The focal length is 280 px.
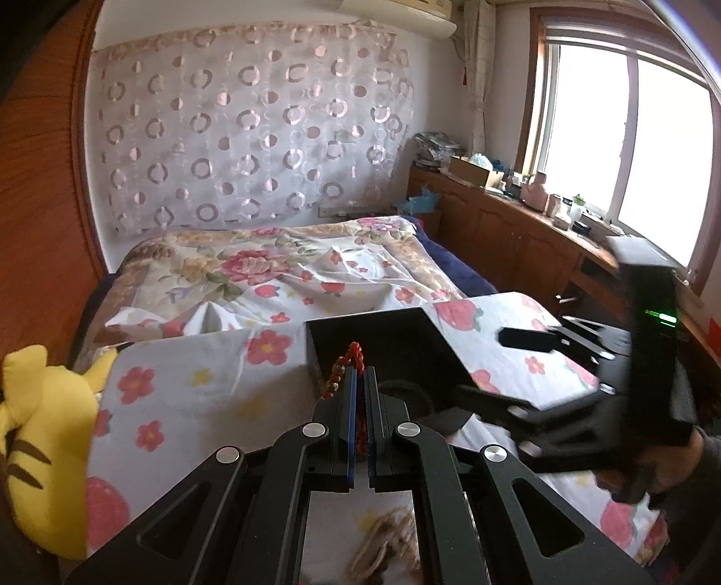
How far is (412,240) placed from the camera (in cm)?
122.5

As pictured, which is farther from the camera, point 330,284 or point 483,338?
point 330,284

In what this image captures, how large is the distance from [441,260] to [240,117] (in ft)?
5.013

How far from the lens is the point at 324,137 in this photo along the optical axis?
1.661m

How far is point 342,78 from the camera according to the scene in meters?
1.415

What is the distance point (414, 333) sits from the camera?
302mm

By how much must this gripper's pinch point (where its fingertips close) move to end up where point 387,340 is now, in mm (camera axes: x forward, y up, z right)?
(169, -3, 30)

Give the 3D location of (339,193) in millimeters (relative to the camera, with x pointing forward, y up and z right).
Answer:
(1959, 845, -158)

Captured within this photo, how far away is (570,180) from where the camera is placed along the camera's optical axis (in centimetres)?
132.4

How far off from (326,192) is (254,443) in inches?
77.74

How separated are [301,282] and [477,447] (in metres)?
0.749

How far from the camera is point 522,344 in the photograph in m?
0.201

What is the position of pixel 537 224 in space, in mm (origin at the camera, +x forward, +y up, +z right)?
(1189, 426, 925)

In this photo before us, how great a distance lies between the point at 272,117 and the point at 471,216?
4.771 feet

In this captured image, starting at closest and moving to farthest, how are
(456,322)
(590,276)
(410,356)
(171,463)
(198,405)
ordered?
(171,463)
(198,405)
(410,356)
(456,322)
(590,276)

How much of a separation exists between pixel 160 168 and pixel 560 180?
2.699 metres

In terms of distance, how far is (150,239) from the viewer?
970mm

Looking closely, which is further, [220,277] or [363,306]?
[220,277]

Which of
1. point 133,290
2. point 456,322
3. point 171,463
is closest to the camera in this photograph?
point 171,463

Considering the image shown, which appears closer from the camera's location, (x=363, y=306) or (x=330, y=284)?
(x=363, y=306)

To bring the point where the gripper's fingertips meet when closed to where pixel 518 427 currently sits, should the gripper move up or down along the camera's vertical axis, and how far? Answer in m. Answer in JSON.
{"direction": "down", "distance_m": 0.029}

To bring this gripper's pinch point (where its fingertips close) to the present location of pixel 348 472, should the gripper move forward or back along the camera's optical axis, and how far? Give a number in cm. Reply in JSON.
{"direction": "back", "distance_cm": 6.4}

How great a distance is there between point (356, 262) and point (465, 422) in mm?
881

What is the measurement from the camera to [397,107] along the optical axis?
5.484 feet

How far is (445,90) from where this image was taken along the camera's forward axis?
1681 millimetres

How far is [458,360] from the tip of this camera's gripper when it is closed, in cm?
14.3

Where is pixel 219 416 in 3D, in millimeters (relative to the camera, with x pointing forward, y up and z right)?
(225, -105, -134)
